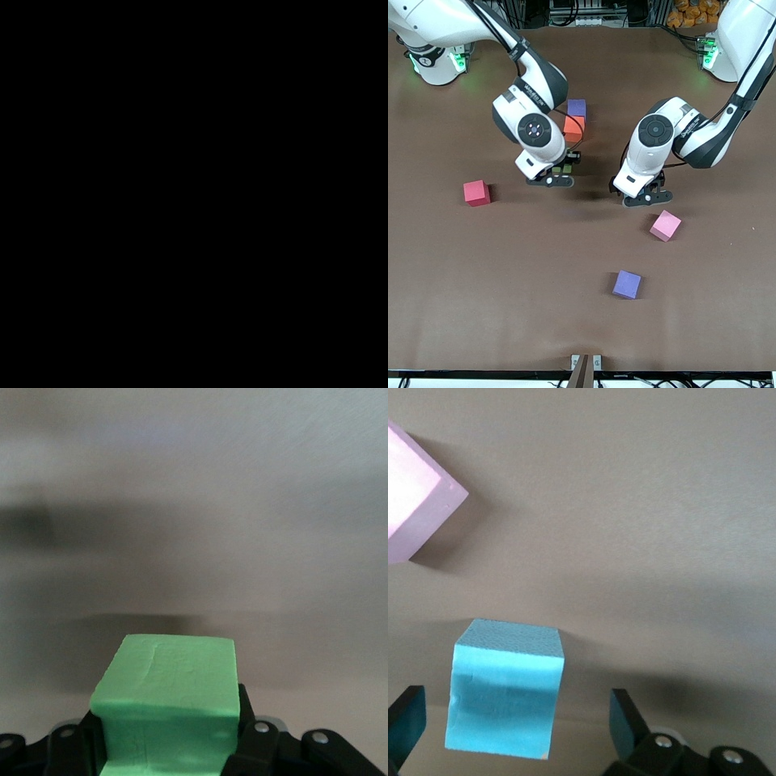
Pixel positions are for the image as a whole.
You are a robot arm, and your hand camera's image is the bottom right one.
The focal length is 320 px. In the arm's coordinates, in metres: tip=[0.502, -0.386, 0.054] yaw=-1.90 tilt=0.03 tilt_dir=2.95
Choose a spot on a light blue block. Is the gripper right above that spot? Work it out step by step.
Light blue block: at (506, 700)
Where the gripper would land: (518, 698)
Gap right in the image ≈ -0.007 m
Gap up in the image ≈ -0.001 m
Image right, in the arm's axes = (cos(yaw), sin(yaw)) = (cos(-1.90), sin(-1.90)) = (-0.323, -0.946)
Image up, in the arm's axes = (-sin(yaw), cos(yaw)) = (0.946, -0.323)
Move = gap right * image right + gap up * image up = -0.007 * (-0.323, -0.946) + (-0.001) * (0.946, -0.323) = (0.001, 0.007) m
Goal = tip + move = (0.502, -0.386) + (0.001, 0.007) = (0.503, -0.379) m
Length of the move = sqrt(0.001^2 + 0.007^2) = 0.007 m
Lined up (within 0.02 m)? 0.007 < 0.02, so yes
